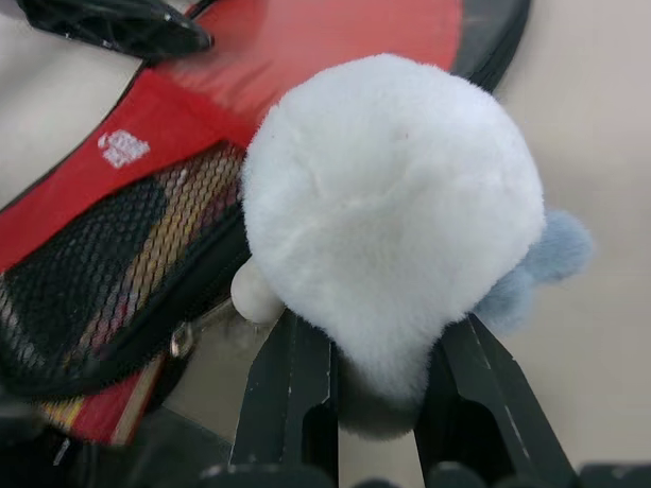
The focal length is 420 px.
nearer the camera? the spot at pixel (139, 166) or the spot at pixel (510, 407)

spot at pixel (510, 407)

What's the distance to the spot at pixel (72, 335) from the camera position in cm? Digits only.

12.8

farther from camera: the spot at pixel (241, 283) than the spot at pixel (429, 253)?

Yes.

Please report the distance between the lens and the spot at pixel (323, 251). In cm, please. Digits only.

6.5

